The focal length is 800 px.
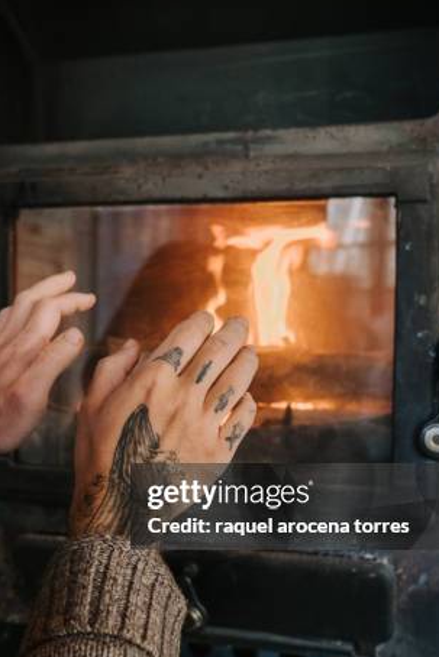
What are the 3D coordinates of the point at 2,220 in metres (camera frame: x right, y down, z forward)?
(-0.25, -0.13, 0.94)

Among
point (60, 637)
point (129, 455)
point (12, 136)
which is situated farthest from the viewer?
point (12, 136)

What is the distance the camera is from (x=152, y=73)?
3.79 feet

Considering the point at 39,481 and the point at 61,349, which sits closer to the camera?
the point at 61,349

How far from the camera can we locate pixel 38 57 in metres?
1.15

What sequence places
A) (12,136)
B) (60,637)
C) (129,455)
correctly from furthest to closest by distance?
1. (12,136)
2. (129,455)
3. (60,637)

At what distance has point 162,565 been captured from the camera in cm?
59

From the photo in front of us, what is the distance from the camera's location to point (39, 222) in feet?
3.18

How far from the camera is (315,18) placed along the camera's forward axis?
107 centimetres

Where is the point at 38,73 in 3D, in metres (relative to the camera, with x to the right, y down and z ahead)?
(-0.26, -0.37, 1.16)

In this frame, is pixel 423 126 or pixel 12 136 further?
pixel 12 136

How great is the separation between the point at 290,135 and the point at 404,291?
8.4 inches

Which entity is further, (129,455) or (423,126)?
(423,126)

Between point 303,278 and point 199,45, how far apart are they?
1.38 feet

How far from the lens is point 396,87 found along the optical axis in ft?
3.49

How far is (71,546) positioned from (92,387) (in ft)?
0.50

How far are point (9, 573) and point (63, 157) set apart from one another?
1.65 feet

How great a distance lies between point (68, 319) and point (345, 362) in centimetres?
32

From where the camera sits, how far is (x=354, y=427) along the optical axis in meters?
0.89

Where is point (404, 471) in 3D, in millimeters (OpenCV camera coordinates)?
(191, 147, 831)

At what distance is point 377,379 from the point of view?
888 mm

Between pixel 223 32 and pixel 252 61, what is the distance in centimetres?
5

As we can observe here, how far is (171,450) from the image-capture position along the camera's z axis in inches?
25.8
